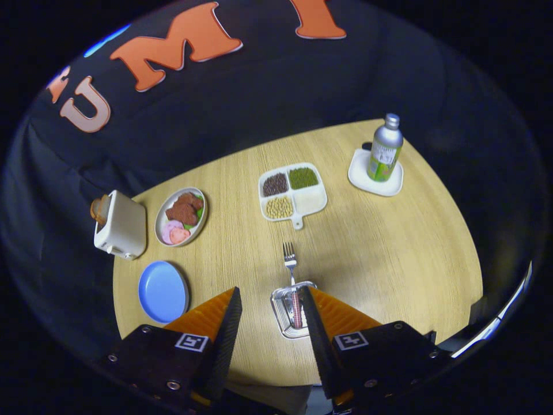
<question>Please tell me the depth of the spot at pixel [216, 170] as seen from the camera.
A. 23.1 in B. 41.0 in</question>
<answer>A.</answer>
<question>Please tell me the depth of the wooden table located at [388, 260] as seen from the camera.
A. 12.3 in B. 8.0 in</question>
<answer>A.</answer>
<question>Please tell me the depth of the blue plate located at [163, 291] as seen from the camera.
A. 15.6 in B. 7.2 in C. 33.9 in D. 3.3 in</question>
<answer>A.</answer>
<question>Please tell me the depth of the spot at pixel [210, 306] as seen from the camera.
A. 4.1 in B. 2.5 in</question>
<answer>A.</answer>
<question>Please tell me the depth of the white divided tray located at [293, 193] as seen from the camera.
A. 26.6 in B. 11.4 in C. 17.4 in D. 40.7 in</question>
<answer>C.</answer>
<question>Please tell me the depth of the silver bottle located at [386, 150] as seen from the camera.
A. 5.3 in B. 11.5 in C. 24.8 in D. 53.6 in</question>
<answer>B.</answer>
